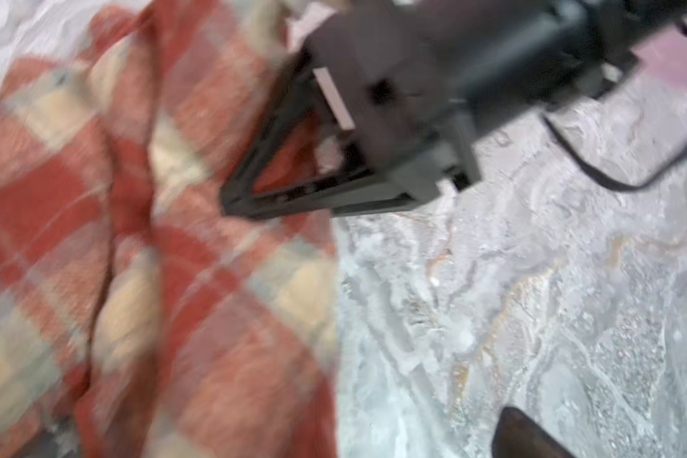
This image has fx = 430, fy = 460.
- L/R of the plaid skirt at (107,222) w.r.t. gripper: Left.
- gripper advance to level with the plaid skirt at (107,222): 130 millimetres.
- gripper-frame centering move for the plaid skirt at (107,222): 95 millimetres left; 28 millimetres down.
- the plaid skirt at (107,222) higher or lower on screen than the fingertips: Higher.
